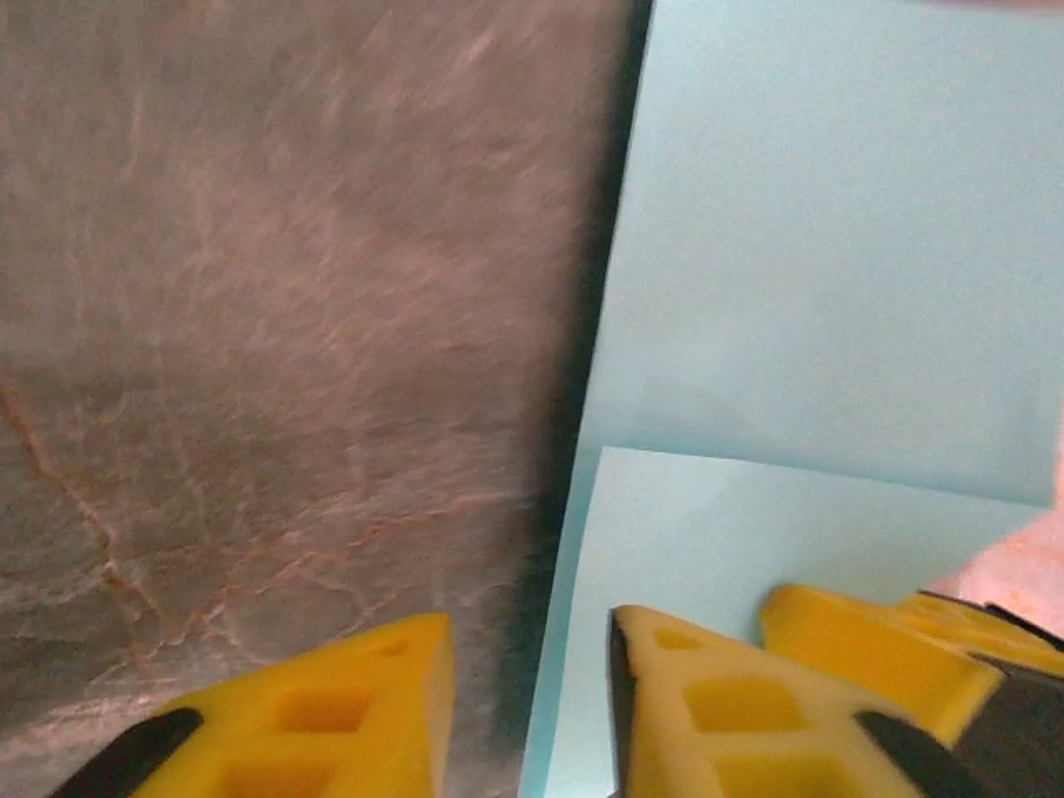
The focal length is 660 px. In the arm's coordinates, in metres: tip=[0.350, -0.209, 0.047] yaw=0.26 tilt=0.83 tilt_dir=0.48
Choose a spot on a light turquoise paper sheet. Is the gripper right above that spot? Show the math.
Light turquoise paper sheet: pixel (689, 536)
Going straight down, the gripper lands at: (377, 550)
Offset right in the image ≈ 0.057 m
Offset up in the image ≈ -0.008 m, after correcting for the viewing angle (in raw pixels, the point is above the landing spot)
Image right, in the arm's axes = (cos(yaw), sin(yaw)) = (cos(0.26), sin(0.26)) = (0.966, 0.257)
Image up, in the arm's axes = (-sin(yaw), cos(yaw)) = (-0.257, 0.966)
Move = offset right × image right + offset up × image up = 0.057 × (0.966, 0.257) + (-0.008) × (-0.257, 0.966) = (0.057, 0.007) m
Target = tip + move = (0.350, -0.209) + (0.057, 0.007) = (0.407, -0.202) m
Distance to move = √(0.057² + 0.007²) = 0.057 m
Lined up (within 0.02 m)? 0.057 ≥ 0.02, so no
